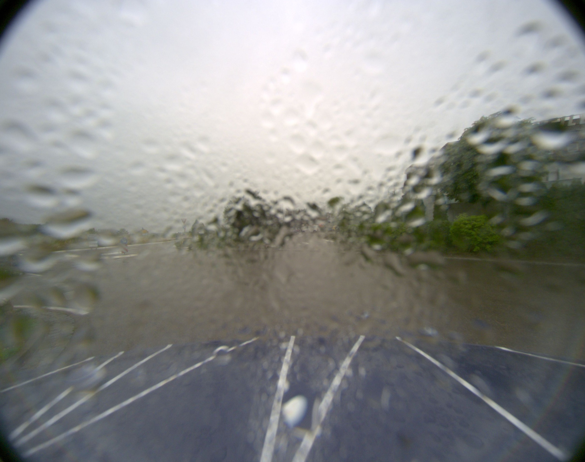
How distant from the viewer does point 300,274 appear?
7.65 metres

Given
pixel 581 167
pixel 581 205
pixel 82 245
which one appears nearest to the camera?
pixel 581 205

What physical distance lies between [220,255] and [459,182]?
55.4ft

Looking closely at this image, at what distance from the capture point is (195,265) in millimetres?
11429

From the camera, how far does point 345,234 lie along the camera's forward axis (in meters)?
17.8

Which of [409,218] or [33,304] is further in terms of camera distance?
[409,218]

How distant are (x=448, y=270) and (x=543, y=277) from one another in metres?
3.46

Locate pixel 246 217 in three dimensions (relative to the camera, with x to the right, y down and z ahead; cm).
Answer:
(-535, -182, 2334)

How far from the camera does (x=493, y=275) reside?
8597 millimetres

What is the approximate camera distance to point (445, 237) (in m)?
11.0

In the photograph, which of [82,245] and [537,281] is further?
[82,245]

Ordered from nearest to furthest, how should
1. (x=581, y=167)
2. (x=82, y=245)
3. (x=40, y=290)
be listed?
1. (x=40, y=290)
2. (x=581, y=167)
3. (x=82, y=245)

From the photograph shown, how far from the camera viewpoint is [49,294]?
296 inches

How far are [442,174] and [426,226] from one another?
3561 mm

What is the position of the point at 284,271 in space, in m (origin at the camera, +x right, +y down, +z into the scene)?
(-0.36, 1.55, 8.27)

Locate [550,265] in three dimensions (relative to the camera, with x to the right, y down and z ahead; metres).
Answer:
(9.29, 1.15, 7.43)

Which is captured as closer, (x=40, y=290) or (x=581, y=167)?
(x=40, y=290)

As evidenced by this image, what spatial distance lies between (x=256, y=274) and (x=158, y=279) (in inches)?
166

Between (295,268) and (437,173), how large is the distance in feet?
40.0

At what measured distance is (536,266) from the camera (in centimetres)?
720

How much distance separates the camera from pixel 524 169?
10.5m

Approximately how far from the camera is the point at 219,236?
2814 cm

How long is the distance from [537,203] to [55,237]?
54911 millimetres
